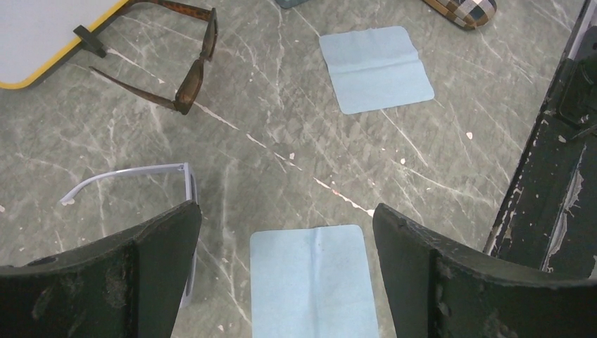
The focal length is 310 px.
### If you want to line up with the whiteboard at x=38, y=21, is it a left or a right move?
left

### If you want to line up with the light-blue cloth at x=376, y=70, is it a left or a right move?
right

### How far should I advance the hand so its fingertips are level with the light-blue cloth at x=376, y=70? Give it in centimeters. Just the number.
30.3

### If the gripper moves 10 centimetres in the direction it points, is it still short of the whiteboard at x=38, y=21, or not? True or false?
True

